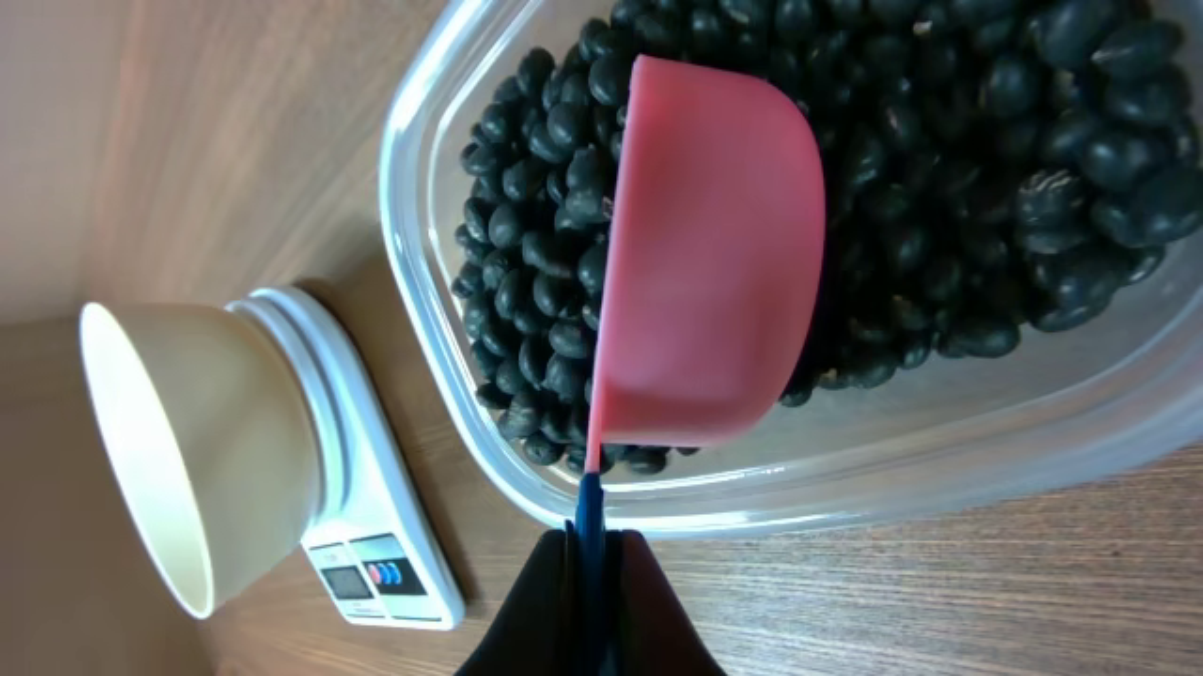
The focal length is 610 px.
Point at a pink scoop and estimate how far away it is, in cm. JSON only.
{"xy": [717, 231], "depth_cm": 8.6}
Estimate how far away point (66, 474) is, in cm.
86.5
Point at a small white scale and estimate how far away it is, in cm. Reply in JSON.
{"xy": [369, 543], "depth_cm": 34.7}
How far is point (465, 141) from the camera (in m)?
0.153
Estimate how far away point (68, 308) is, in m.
0.888
